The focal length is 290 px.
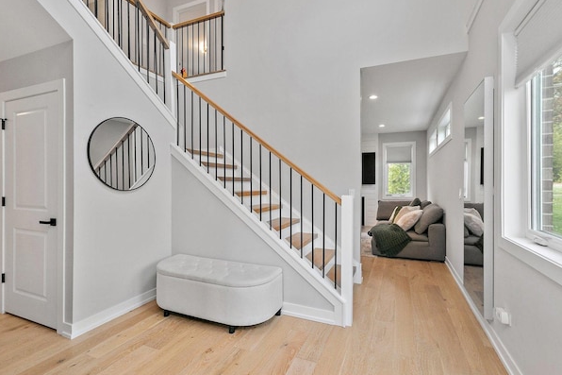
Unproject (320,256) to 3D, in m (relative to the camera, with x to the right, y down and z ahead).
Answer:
(0.41, 0.73, 3.04)

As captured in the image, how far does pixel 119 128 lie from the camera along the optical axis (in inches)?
102

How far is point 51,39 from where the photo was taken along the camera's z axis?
2254 millimetres

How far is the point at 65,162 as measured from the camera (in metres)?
2.23

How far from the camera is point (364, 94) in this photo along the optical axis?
4484 millimetres

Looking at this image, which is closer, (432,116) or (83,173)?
(83,173)

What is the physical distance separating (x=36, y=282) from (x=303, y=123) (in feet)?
10.4

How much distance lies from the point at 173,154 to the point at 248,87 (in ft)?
5.26

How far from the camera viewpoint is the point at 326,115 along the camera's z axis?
362cm

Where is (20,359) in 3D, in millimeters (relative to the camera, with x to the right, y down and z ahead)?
(-1777, 1168, 1941)

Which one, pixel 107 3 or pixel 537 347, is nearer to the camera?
pixel 537 347

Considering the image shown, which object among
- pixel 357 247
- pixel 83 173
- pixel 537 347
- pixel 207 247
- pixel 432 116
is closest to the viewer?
pixel 537 347

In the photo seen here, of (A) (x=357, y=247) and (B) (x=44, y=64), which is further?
(A) (x=357, y=247)

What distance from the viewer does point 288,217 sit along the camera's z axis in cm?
370

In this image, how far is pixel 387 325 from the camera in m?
2.45

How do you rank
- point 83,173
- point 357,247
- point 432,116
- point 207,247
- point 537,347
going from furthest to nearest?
point 432,116
point 357,247
point 207,247
point 83,173
point 537,347

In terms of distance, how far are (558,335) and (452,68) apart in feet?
10.1

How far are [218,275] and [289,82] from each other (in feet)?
8.72

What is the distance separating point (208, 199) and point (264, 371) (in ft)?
5.46

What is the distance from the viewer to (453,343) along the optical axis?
7.17ft

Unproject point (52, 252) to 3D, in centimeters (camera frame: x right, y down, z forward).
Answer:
(-186, 53, 231)

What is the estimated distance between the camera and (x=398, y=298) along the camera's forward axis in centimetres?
305

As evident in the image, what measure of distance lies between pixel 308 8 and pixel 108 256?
367cm
